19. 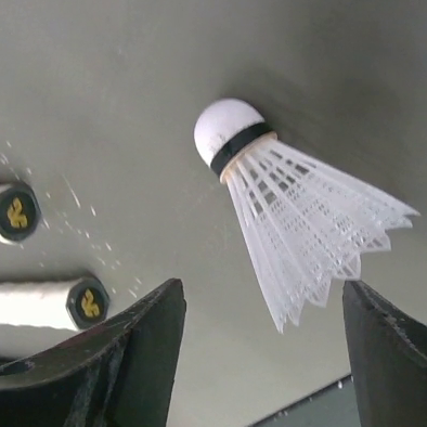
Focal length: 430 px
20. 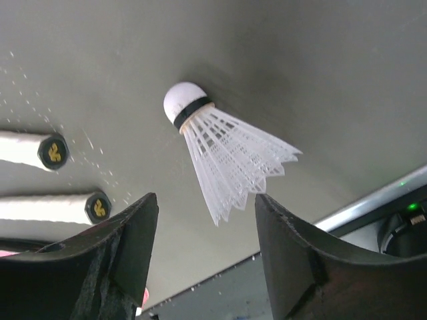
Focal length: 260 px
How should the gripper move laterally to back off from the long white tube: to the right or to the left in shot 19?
right
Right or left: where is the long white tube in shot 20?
left
